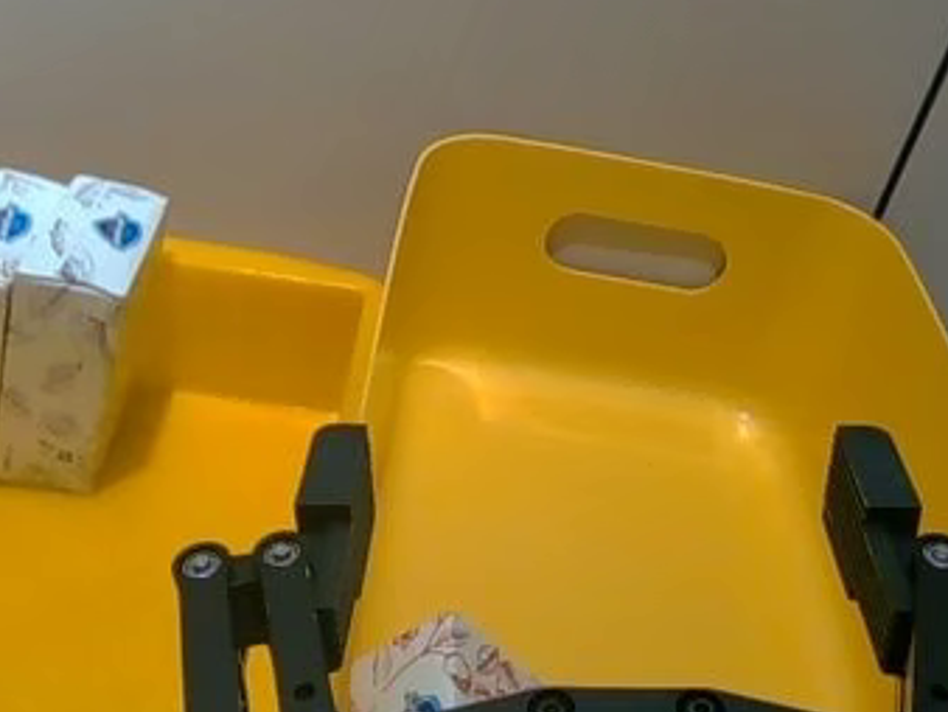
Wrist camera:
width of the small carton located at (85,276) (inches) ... 1.5
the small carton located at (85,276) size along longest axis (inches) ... 4.5
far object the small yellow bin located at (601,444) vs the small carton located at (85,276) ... small yellow bin
